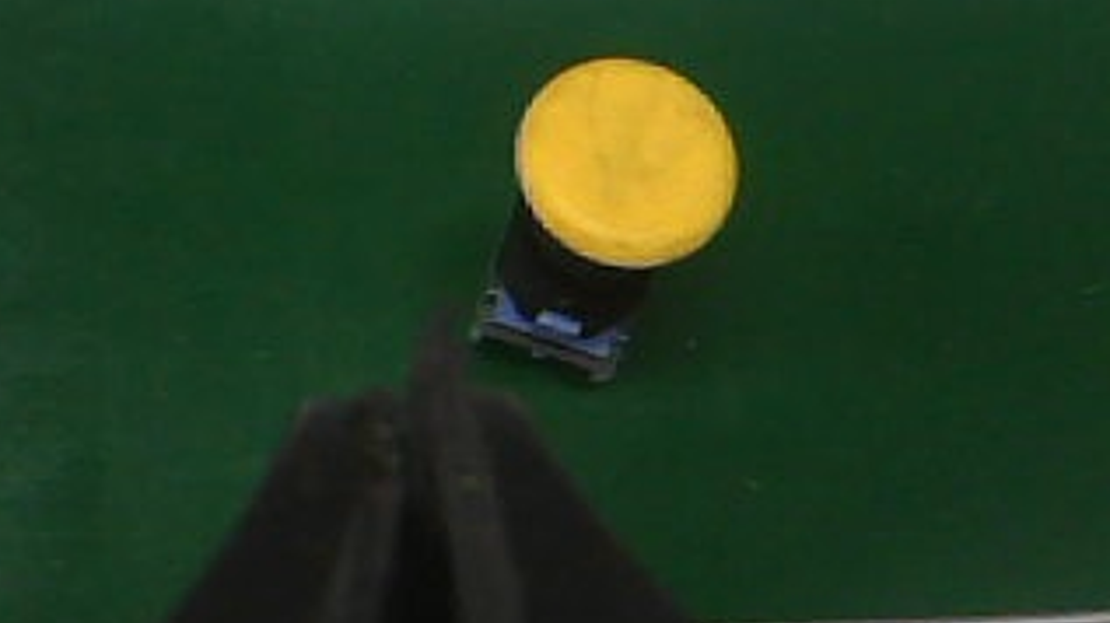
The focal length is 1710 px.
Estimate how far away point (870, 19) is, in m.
0.395
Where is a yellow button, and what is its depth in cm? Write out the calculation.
Pixel: (621, 145)
Edge pixels: (578, 68), (674, 259)
Apparent span = √((674 - 578)² + (259 - 68)²) = 214 px
Actual span ≈ 3.8 cm
Distance from the camera = focal length × actual span / apparent span = 1710 × 3.8 / 214 = 30.4 cm
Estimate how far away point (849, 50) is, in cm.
39.1
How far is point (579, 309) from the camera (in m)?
0.331
